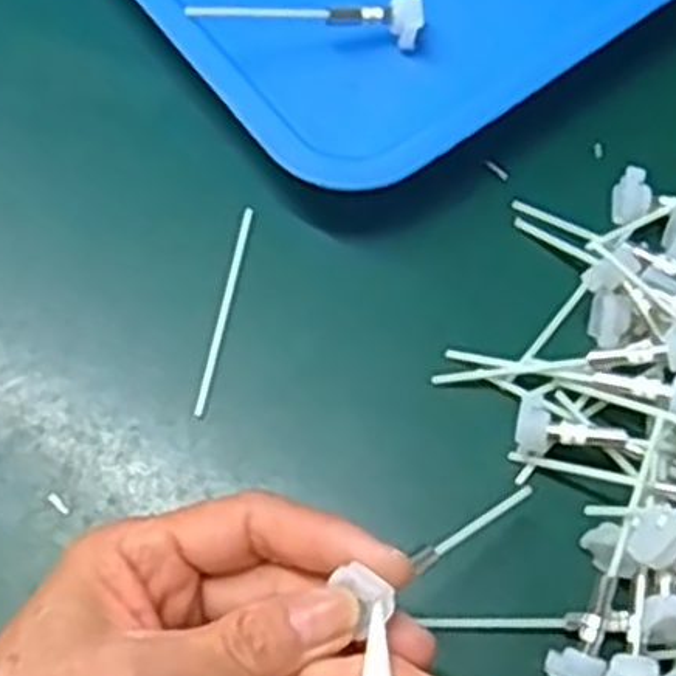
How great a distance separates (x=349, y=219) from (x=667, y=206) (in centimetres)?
11.4

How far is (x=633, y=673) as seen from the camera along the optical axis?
0.316 metres

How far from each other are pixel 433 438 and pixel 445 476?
0.014 meters

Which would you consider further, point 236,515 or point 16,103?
point 16,103

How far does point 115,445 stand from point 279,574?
9.7cm

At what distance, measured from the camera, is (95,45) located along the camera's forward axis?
1.428ft

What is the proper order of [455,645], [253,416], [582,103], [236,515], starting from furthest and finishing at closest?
[582,103], [253,416], [455,645], [236,515]

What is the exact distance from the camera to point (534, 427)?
1.161 ft

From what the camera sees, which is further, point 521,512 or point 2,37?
point 2,37

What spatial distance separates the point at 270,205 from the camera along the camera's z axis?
0.403 m

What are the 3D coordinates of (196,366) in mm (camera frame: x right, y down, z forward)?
(-48, 10, 376)

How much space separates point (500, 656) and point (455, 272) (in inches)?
5.33

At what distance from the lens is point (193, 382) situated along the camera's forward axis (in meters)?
0.373

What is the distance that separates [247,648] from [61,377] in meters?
0.145

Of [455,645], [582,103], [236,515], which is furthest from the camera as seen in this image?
[582,103]

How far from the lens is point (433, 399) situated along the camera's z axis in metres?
0.373

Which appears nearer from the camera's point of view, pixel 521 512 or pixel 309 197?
pixel 521 512

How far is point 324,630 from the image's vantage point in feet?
0.897

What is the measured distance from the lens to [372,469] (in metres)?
0.366

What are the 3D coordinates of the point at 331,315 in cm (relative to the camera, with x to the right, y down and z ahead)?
(-0.2, -0.8, 38.4)

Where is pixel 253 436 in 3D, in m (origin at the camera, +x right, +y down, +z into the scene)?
(-0.028, 0.033, 0.369)

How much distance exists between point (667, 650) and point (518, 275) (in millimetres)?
139

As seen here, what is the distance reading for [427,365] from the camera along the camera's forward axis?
14.83 inches
